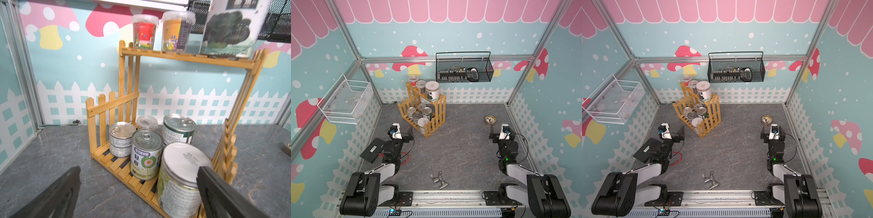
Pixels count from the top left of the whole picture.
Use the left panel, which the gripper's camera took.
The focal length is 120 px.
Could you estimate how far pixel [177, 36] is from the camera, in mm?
That's 244 mm.
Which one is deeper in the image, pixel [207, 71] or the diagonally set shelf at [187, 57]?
It would be pixel [207, 71].
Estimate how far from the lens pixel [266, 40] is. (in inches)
Looks like 14.4 in.
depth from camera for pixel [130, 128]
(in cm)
Approximately 35.9 cm.
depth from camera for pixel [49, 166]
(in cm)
30.5 cm.
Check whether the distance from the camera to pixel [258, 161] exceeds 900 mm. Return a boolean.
false
